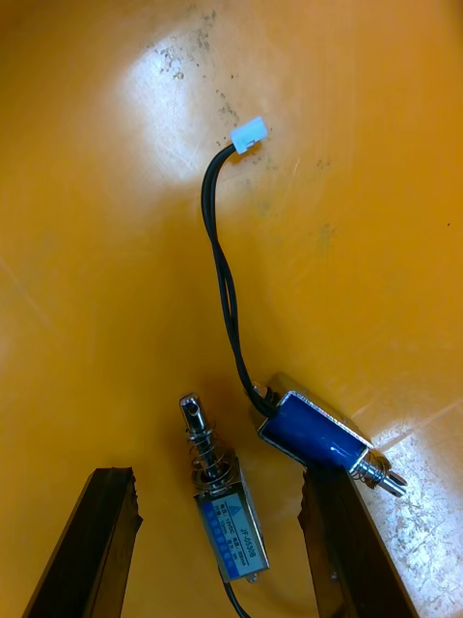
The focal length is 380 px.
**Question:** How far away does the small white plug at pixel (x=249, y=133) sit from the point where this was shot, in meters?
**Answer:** 0.086

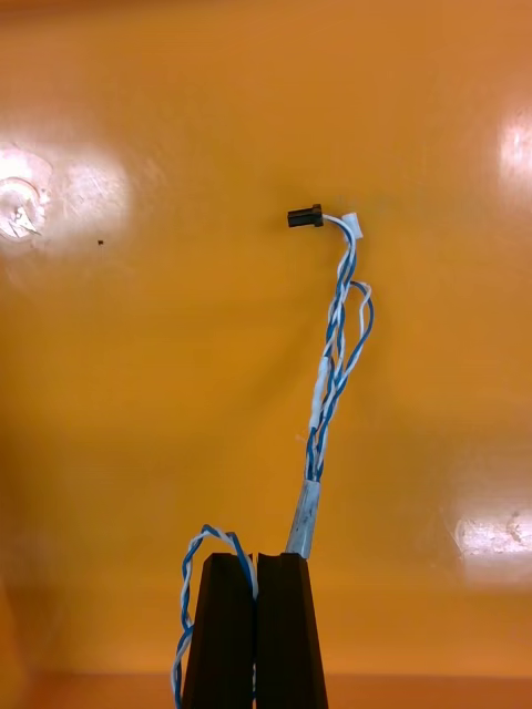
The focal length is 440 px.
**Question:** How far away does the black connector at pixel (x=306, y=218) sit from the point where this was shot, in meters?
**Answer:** 0.138

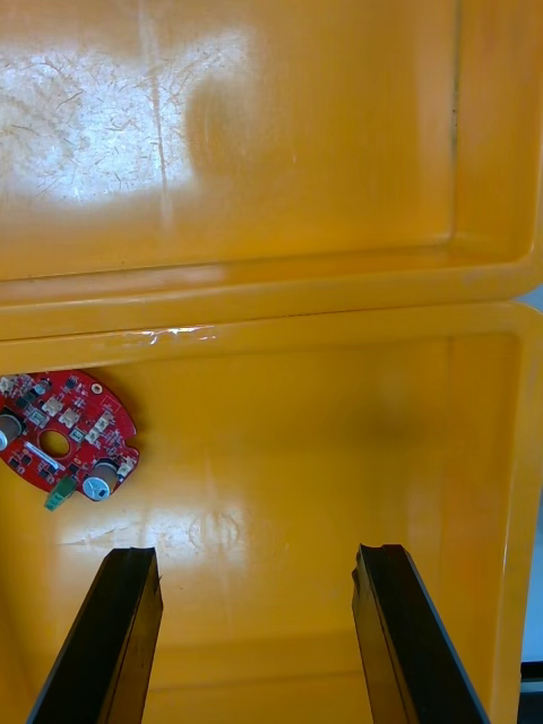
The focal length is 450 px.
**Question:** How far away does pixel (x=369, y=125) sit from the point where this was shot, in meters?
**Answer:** 0.226

